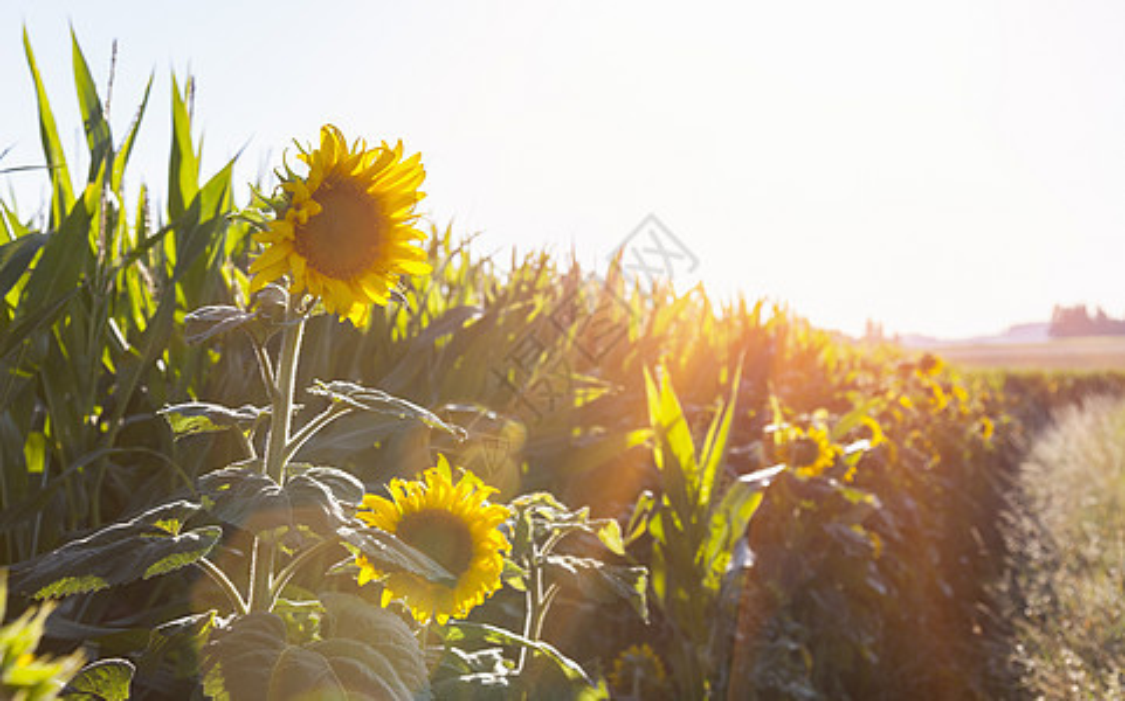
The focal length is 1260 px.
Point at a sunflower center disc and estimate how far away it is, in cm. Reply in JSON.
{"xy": [342, 232], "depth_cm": 105.8}
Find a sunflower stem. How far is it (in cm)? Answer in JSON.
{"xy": [277, 449], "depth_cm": 106.3}
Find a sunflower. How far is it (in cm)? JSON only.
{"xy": [344, 225], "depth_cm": 106.4}
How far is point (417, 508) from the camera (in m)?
1.20
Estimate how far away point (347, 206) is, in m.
1.06
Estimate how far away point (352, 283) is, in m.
1.06
